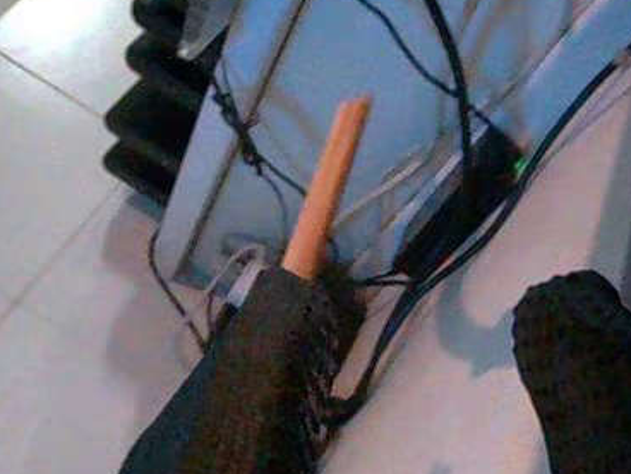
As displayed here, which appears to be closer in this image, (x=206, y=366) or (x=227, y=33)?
(x=206, y=366)

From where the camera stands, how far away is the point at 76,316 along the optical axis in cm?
87.9

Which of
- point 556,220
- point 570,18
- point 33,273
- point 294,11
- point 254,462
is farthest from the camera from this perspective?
point 33,273

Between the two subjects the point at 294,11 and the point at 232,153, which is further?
the point at 232,153

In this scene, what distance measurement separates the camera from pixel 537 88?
0.458 m

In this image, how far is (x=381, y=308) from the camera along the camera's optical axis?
2.128ft

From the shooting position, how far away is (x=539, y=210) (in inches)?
15.90

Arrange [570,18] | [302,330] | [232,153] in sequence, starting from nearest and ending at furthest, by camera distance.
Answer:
[302,330] < [570,18] < [232,153]

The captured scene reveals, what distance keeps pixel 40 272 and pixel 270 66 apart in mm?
503

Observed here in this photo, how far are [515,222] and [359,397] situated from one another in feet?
0.615

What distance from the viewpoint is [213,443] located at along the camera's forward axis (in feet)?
0.213

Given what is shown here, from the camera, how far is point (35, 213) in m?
0.930

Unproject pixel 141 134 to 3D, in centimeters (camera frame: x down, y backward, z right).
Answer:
(-11.6, -79.5, -19.6)

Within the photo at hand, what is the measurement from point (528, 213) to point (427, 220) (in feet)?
0.403

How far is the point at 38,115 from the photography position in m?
0.999

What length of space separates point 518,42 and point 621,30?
73 mm

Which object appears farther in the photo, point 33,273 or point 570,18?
point 33,273

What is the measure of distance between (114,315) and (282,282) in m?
0.837

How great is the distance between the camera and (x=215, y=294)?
2.636 feet

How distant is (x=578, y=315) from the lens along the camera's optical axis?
0.088 meters

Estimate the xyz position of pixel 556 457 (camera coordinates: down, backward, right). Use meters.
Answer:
(0.028, -0.083, 0.030)

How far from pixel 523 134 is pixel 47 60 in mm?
807

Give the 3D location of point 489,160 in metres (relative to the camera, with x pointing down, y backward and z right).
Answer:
(-0.055, -0.482, 0.126)
